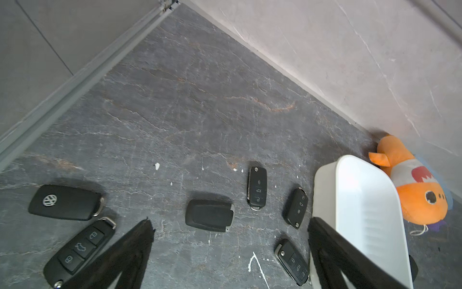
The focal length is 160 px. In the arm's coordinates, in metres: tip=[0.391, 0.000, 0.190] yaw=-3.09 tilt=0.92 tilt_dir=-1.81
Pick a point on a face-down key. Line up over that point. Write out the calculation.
Face-down key: at (210, 215)
Going straight down, the gripper lands at: (192, 218)
Offset right in the image ≈ 0.026 m
Offset up in the image ≈ 0.004 m
Image right, in the arm's axes = (cos(yaw), sin(yaw)) = (cos(-3.09), sin(-3.09)) = (-0.999, -0.052)
Image up, in the arm's axes = (-sin(yaw), cos(yaw)) = (0.052, -0.999)
Move = offset right × image right + offset up × image up = 0.026 × (-0.999, -0.052) + 0.004 × (0.052, -0.999) = (-0.026, -0.005) m
New position = tip + move = (0.391, 0.000) + (-0.026, -0.005) = (0.365, -0.005) m
Distance to move = √((-0.026)² + (-0.005)²) = 0.026 m
Lined up before the move (within 0.02 m)? 0.026 ≥ 0.02, so no
